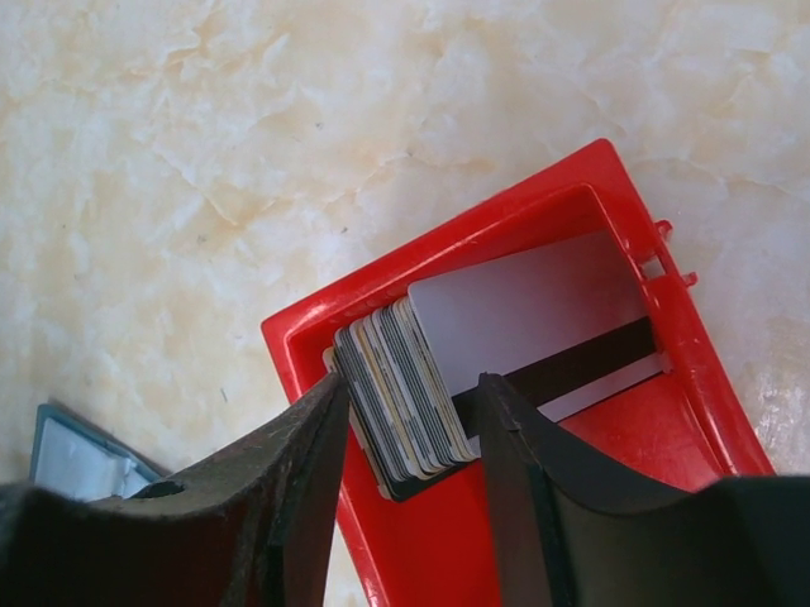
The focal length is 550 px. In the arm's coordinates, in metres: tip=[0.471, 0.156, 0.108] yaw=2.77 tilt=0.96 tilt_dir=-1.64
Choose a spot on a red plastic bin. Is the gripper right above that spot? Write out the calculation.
Red plastic bin: at (668, 426)
Spot straight below the gripper: (434, 377)
Error right in the image ≈ 0.066 m
Error up in the image ≈ -0.021 m
Image right, in the arm's axes = (cos(yaw), sin(yaw)) = (cos(2.77), sin(2.77)) = (-0.932, 0.363)
Image up, in the arm's axes = (-sin(yaw), cos(yaw)) = (-0.363, -0.932)
Move = error right × image right + error up × image up = 0.066 × (-0.932, 0.363) + (-0.021) × (-0.363, -0.932) = (-0.054, 0.044) m
Target = tip + move = (0.471, 0.156) + (-0.054, 0.044) = (0.417, 0.200) m
Distance to move = √((-0.054)² + 0.044²) = 0.070 m
Lined up (within 0.02 m)? 0.070 ≥ 0.02, so no
